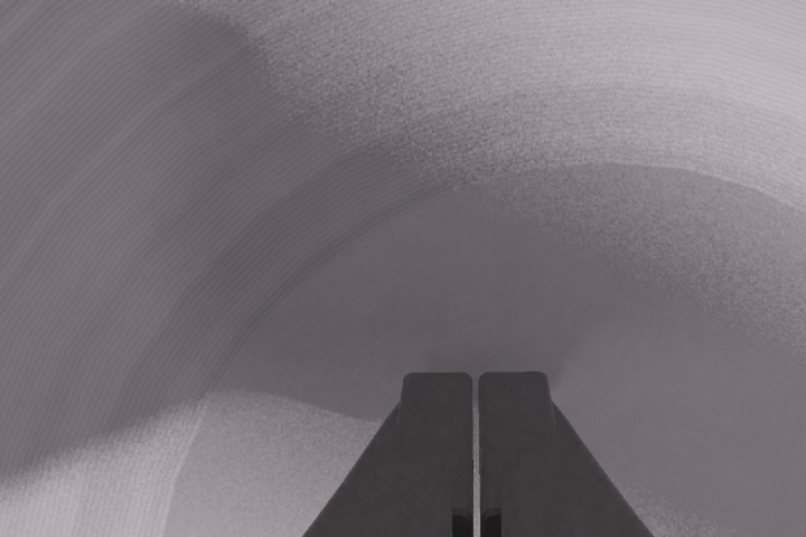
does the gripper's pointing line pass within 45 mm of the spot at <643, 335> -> Yes
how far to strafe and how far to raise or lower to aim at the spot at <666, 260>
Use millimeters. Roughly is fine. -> Adjust 32 mm to the right and 16 mm up.
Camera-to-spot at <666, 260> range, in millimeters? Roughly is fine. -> 126 mm from the camera.
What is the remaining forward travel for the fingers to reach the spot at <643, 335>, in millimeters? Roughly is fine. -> Still 18 mm.
